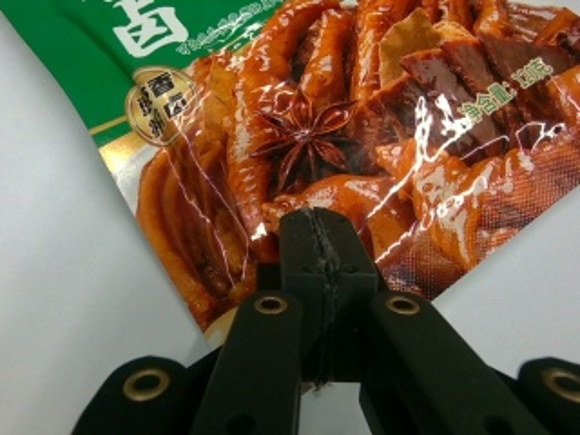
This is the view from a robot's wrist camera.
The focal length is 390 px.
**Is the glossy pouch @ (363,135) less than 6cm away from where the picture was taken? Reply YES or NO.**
NO

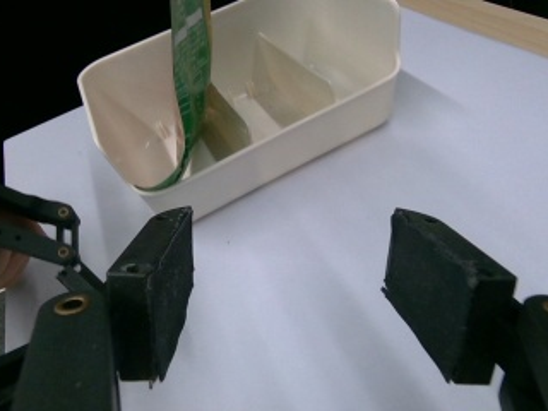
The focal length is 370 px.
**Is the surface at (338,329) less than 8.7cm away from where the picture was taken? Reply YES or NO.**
NO

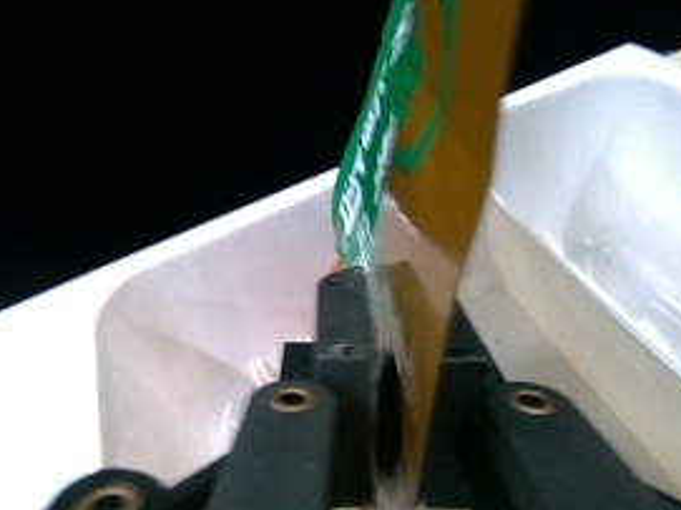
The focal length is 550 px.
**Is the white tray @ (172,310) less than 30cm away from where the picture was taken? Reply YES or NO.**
YES

